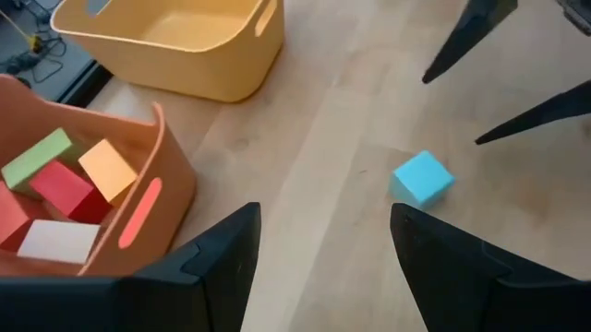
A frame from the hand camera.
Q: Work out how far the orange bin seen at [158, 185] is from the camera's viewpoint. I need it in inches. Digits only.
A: 7.9
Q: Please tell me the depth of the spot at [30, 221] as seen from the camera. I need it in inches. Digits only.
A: 9.4
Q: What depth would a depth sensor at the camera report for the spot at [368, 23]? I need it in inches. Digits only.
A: 12.7
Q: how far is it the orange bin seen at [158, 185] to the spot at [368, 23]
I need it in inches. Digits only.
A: 10.6
